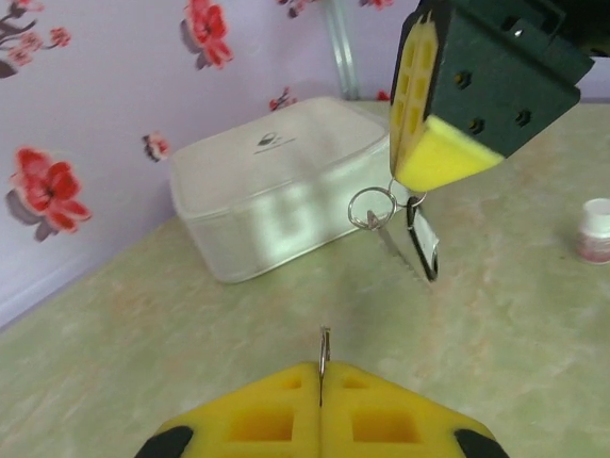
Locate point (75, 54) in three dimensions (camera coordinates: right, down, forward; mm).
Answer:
(-289, -219, 529)

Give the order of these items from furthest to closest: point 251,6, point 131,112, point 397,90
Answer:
point 251,6 → point 131,112 → point 397,90

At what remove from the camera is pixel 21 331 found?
49.8 centimetres

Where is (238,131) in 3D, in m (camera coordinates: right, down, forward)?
(-0.090, -0.134, 0.578)

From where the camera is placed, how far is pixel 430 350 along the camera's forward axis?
0.323 m

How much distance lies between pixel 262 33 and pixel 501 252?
22.03 inches

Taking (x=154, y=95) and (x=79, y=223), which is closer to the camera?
(x=79, y=223)

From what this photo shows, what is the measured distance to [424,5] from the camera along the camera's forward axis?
0.536ft

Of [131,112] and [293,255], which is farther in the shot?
[131,112]

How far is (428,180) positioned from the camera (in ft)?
0.560

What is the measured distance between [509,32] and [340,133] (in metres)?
0.351

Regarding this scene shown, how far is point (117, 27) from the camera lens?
558 millimetres

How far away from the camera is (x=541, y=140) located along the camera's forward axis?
0.534 meters

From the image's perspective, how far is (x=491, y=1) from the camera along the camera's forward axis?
138mm

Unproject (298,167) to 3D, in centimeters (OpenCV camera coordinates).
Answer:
(-0.6, -6.5, 44.3)

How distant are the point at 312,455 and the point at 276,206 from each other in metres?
0.374

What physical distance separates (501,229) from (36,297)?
57.1 centimetres

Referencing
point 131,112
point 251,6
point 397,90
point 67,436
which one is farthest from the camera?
point 251,6

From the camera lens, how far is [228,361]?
1.217 ft

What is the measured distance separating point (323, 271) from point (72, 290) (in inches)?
13.22

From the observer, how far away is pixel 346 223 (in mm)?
467

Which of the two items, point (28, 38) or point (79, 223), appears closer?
point (28, 38)

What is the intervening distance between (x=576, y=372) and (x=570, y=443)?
5.2 cm
